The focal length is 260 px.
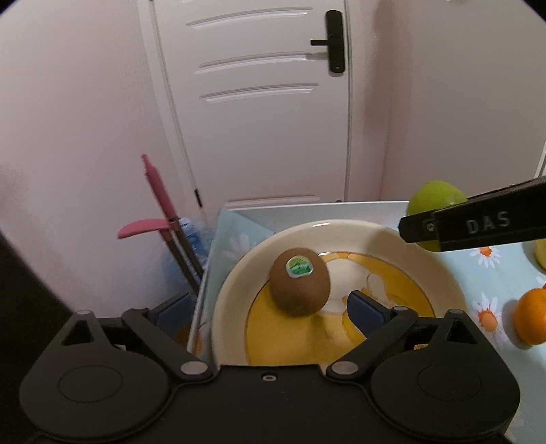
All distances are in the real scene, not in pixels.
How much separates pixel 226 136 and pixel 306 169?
15.96 inches

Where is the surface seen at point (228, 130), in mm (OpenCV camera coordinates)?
(-199, -414, 1086)

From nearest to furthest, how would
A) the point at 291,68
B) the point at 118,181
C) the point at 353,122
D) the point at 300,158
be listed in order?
the point at 118,181 < the point at 291,68 < the point at 353,122 < the point at 300,158

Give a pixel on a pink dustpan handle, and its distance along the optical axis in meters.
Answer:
(163, 201), 0.375 meters

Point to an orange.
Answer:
[531,316]

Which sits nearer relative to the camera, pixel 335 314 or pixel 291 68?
pixel 335 314

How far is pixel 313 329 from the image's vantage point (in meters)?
0.19

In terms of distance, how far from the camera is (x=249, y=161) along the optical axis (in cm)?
118.8

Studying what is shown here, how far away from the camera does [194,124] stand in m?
1.06

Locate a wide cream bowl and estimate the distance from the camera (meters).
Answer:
[380,242], 0.233 meters

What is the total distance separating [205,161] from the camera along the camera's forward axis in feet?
3.87

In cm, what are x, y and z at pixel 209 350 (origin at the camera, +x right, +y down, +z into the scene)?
(-4.4, 8.8, 15.6)

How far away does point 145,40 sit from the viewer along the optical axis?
775 millimetres

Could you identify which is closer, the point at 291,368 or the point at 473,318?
the point at 291,368

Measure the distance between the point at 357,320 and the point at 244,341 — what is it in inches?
3.87

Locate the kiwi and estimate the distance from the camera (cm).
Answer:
[300,280], 18.6 cm

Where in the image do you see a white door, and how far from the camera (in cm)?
[259,112], 103.2 cm

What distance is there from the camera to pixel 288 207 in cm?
26.4

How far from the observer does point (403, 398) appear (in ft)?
0.14

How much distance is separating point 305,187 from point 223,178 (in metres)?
0.41

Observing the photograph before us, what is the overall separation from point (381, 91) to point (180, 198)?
108.3 centimetres

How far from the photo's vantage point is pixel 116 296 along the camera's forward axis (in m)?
0.67
